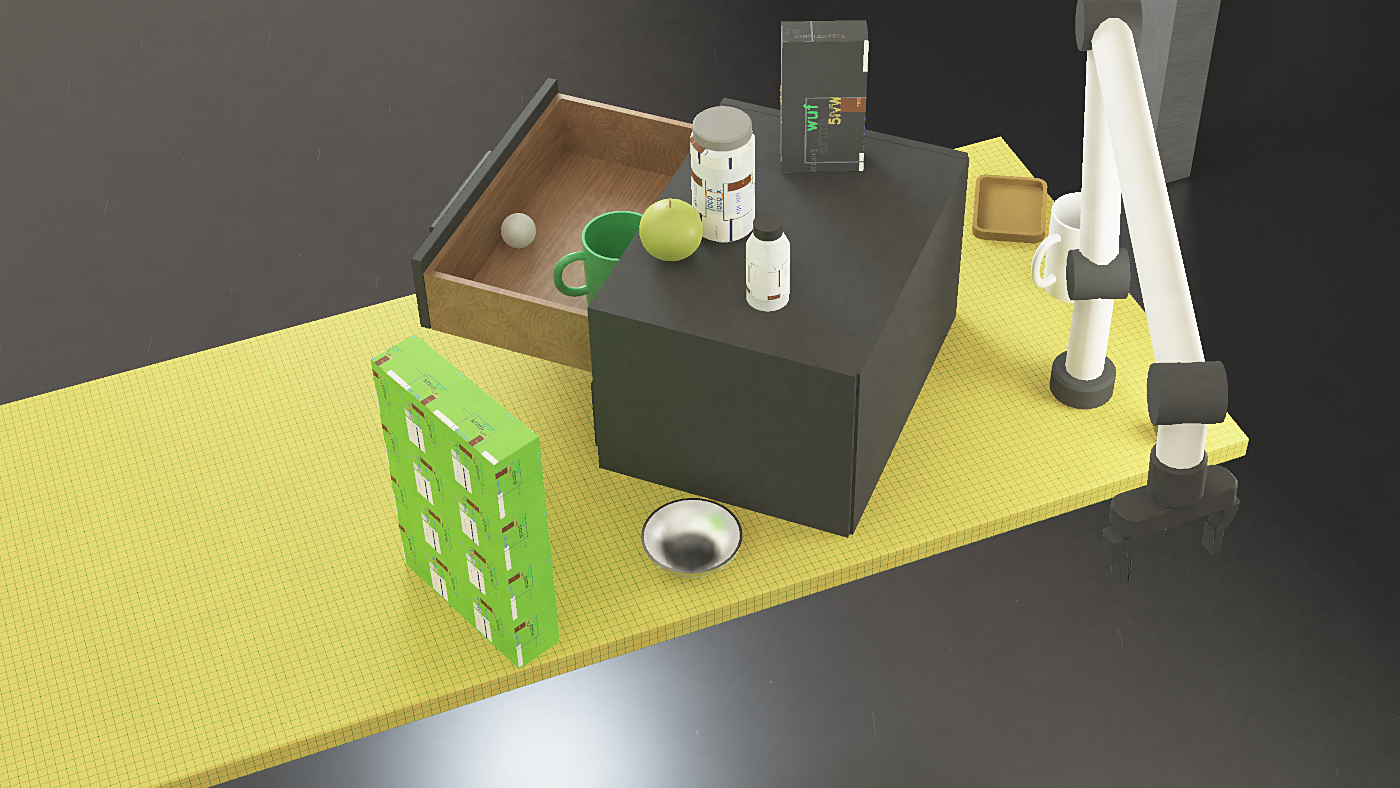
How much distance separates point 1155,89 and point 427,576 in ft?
6.463

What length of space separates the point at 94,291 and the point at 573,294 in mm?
1639

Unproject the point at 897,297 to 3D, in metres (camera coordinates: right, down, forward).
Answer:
(0.204, -0.099, 2.231)

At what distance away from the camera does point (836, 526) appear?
7.571 ft

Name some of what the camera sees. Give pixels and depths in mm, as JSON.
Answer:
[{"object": "tray", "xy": [1010, 209], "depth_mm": 2696}]

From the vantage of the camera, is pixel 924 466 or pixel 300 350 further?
pixel 300 350

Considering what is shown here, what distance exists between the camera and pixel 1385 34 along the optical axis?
13.809 ft

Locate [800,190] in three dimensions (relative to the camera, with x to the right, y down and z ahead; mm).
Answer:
(109, -222, 2359)

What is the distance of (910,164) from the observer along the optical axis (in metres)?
2.388

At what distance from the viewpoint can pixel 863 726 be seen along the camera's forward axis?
3042 millimetres

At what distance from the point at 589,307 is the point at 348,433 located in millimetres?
378

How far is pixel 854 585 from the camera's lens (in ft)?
10.593

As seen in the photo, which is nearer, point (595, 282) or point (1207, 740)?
point (595, 282)

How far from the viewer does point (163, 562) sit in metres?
2.307

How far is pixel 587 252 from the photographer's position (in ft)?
7.657

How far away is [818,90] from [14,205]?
6.920ft

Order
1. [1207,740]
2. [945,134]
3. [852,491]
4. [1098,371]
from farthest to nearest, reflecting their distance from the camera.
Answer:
[945,134]
[1207,740]
[1098,371]
[852,491]

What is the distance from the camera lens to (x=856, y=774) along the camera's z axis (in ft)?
9.790
